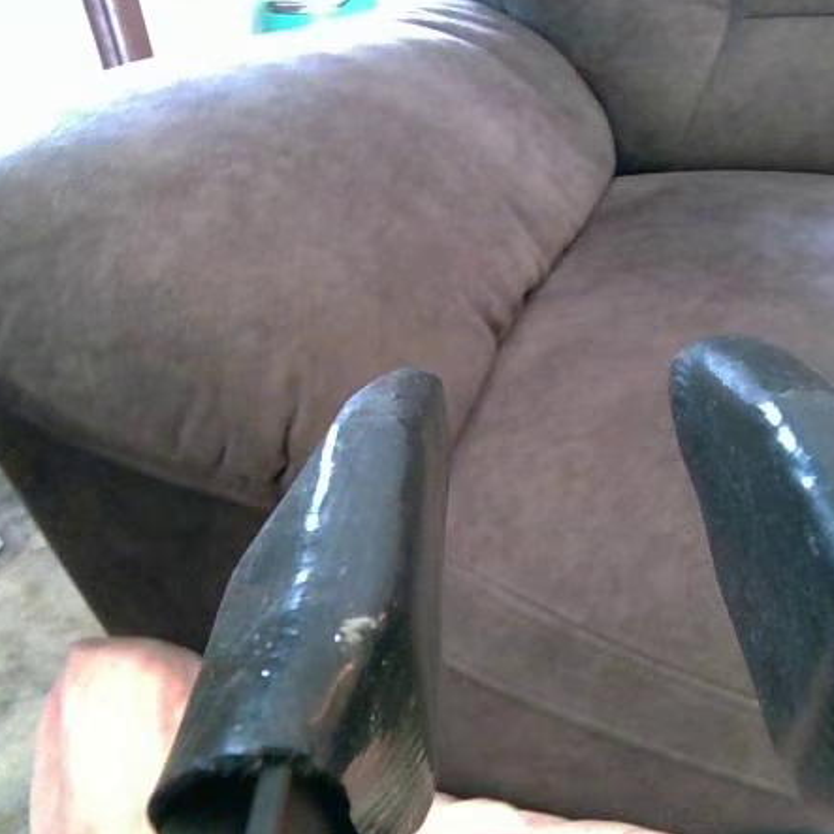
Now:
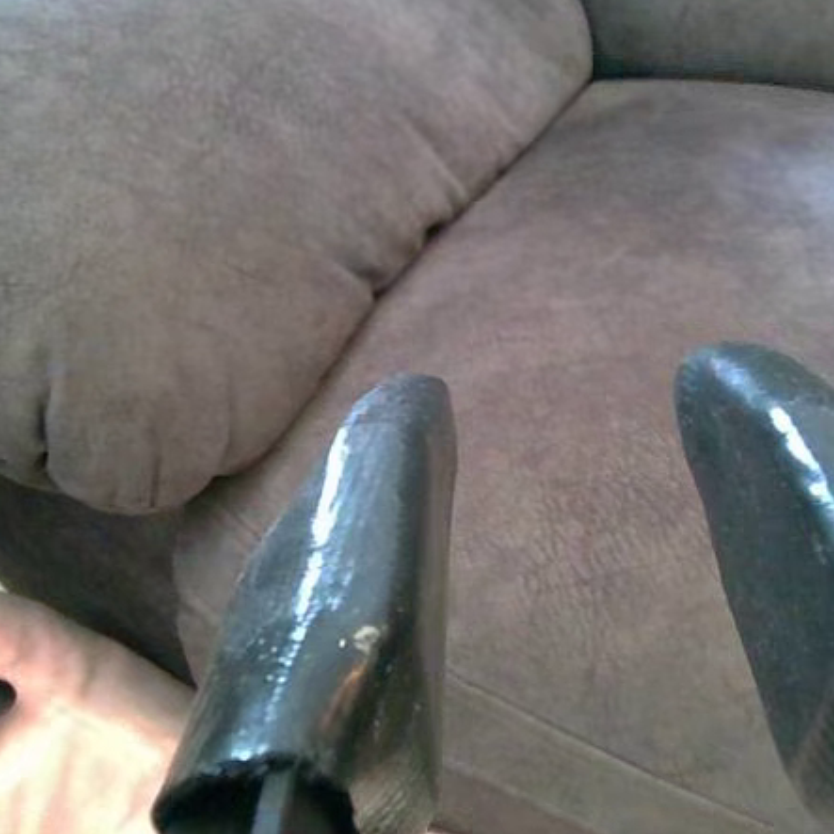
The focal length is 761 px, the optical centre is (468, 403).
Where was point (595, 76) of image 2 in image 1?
[618, 172]
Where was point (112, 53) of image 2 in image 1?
[305, 154]
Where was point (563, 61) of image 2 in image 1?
[598, 159]
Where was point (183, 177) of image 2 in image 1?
[373, 246]
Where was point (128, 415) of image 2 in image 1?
hidden
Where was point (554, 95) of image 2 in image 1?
[595, 186]
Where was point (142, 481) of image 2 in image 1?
hidden
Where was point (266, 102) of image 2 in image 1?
[415, 189]
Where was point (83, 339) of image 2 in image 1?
[322, 370]
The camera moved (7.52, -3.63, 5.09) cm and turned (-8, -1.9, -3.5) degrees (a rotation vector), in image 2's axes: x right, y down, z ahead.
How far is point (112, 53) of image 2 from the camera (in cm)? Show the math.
In image 1: (305, 154)
Lens distortion: small
With the camera's turn undone = (305, 154) rotated by (8, 1.9, 3.5) degrees = (342, 23)
Shift in x = 342 − 112 = 230 px
Pixels from centre = 342 − 468 = -126 px
Depth = (focal length × move right − pixels from centre × move ahead) ÷ shift = (761 × 7.52 − (-126) × 5.09) ÷ 230 = (5722.72 − (-641.34)) ÷ 230 = 6364.06 ÷ 230 = 27.7 cm
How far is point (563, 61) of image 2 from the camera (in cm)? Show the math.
In image 1: (598, 159)
Lens distortion: small
With the camera's turn undone = (598, 159) rotated by (8, 1.9, 3.5) degrees = (651, 43)
Shift in x = 651 − 563 = 88 px
Pixels from centre = 651 − 468 = 183 px
Depth = (focal length × move right − pixels from centre × move ahead) ÷ shift = (761 × 7.52 − 183 × 5.09) ÷ 88 = (5722.72 − 931.47) ÷ 88 = 4791.25 ÷ 88 = 54.4 cm
